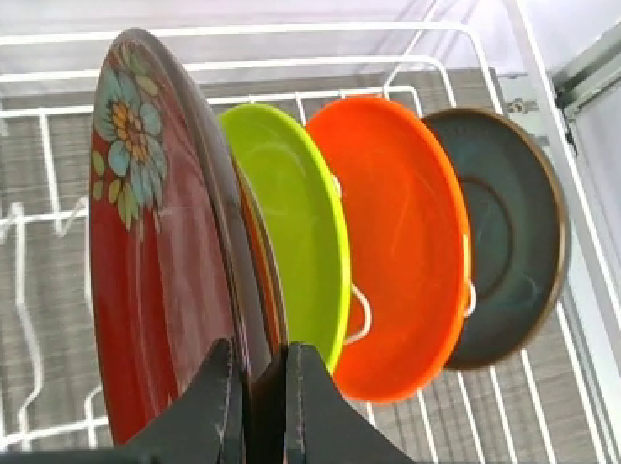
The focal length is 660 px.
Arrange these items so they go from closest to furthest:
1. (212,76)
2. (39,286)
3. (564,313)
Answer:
(39,286)
(212,76)
(564,313)

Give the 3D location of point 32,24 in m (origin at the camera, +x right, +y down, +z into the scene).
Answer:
(-0.135, -0.101, 0.321)

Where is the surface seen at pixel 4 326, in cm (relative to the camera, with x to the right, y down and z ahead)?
(-16.2, 5.0, 33.9)

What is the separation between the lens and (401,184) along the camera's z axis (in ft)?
1.004

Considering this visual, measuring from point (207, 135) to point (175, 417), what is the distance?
0.061 m

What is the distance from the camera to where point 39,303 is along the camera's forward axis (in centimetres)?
34.8

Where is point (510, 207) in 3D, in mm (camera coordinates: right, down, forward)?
(100, -12, 336)

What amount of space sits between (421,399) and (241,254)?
305 mm

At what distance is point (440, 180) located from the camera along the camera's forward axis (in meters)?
0.279

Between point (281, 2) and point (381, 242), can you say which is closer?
point (381, 242)

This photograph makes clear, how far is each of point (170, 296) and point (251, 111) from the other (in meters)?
0.129

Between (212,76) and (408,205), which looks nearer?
(408,205)

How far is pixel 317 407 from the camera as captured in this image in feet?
0.321

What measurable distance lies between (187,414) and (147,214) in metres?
0.120

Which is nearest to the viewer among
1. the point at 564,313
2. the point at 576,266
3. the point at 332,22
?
the point at 332,22

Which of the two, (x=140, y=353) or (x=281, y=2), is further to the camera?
(x=281, y=2)

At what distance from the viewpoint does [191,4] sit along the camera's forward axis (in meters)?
0.337

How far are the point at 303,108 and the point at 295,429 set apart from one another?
35.5cm

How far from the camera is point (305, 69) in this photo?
0.429m

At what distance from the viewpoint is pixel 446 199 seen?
0.277 m

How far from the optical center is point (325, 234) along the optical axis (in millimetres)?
266

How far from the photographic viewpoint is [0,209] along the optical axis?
13.97 inches

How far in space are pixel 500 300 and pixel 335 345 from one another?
0.384 ft
